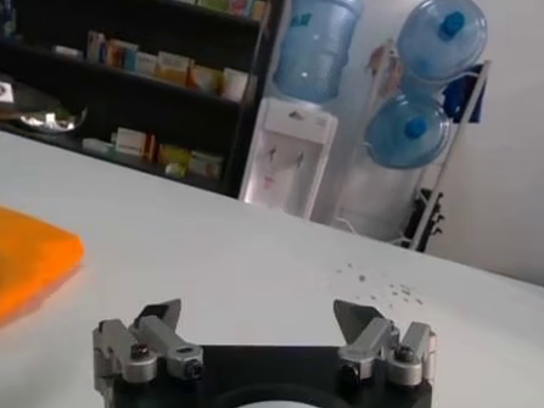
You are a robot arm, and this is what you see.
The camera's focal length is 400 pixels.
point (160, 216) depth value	52 centimeters
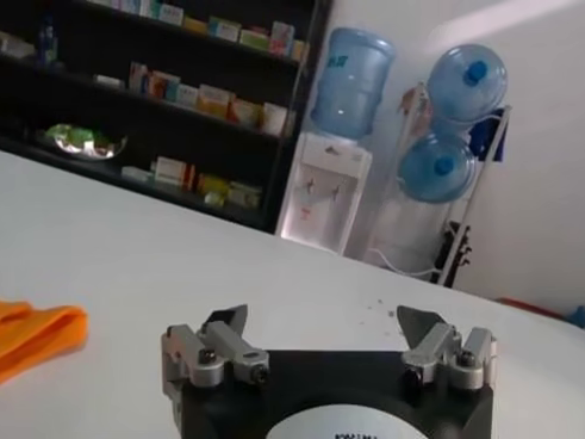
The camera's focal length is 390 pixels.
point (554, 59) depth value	163 centimeters
